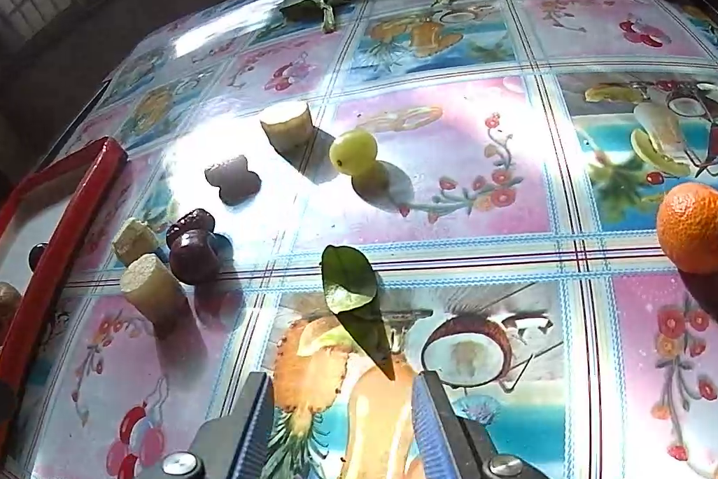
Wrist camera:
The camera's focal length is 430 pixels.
Question: Hey, how wide's the green leaf @ (346, 272)? Answer in a sentence.
Answer: The span of the green leaf @ (346, 272) from edge to edge is 2.3 cm.

Question: Can you estimate how wide the grape @ (354, 151) actually is? Answer in a sentence.
Answer: The grape @ (354, 151) has a width of 2.6 cm.

